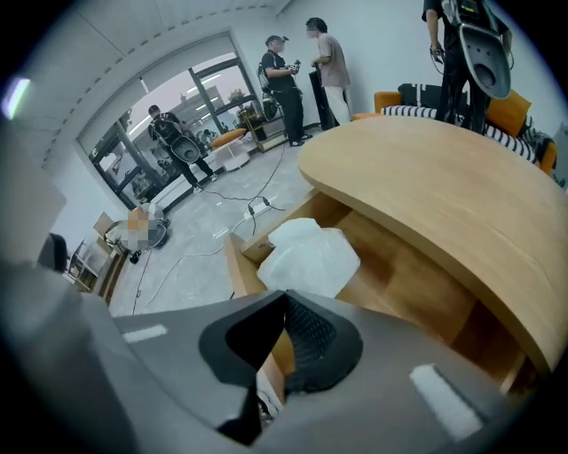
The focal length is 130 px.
pixel x=191, y=237 depth (from camera) = 1.1 m
nearest to cam (pixel x=176, y=246|pixel x=266, y=155) = pixel x=176, y=246
pixel x=184, y=230 distance to camera = 1.3 m
depth at pixel x=288, y=110 = 1.5 m
3D distance between pixel x=191, y=237 and pixel x=288, y=110 = 1.9 m
